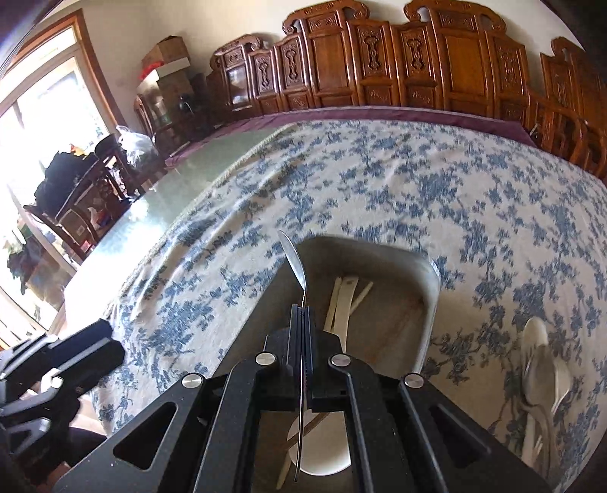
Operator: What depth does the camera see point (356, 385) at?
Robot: 6.6 cm
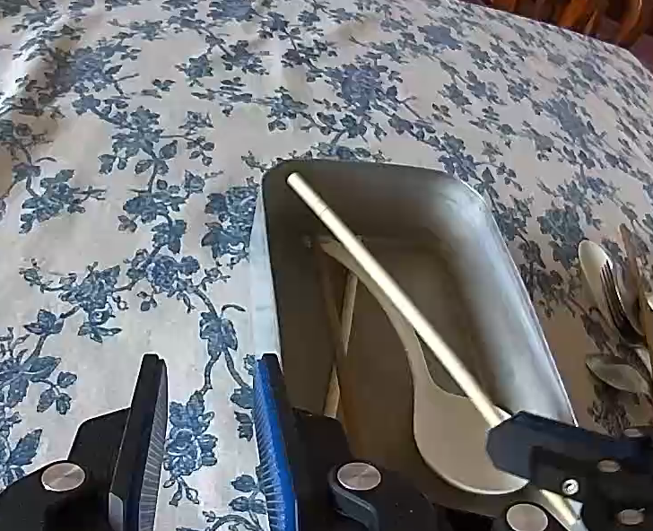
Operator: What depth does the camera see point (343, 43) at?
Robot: 50.3 cm
